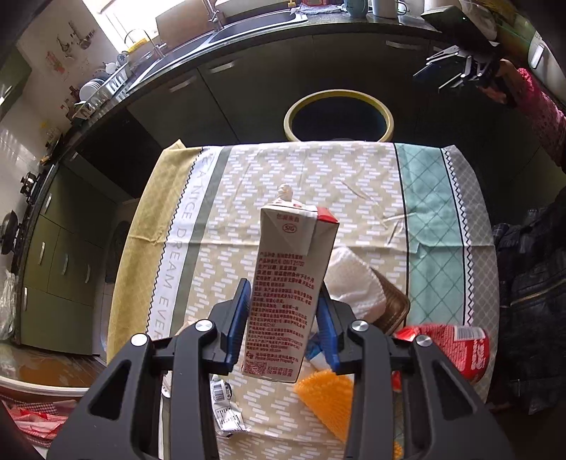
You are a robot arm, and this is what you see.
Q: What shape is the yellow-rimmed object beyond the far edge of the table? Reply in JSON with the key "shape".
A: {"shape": "round"}
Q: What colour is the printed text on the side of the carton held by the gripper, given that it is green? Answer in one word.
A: Red
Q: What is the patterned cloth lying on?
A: On the table
Q: Estimate depth: the spot at (x=226, y=410). A rough figure will do. Reply in plain English.
A: From the lens, the spot at (x=226, y=410) is about 18 cm away.
Q: Which is further off, the spot at pixel (x=323, y=159) or the spot at (x=354, y=287)? Reply in plain English.
A: For the spot at pixel (x=323, y=159) versus the spot at (x=354, y=287), the deeper object is the spot at pixel (x=323, y=159).
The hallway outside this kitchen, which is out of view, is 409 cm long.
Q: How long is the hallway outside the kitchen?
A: The hallway is 409 cm long.
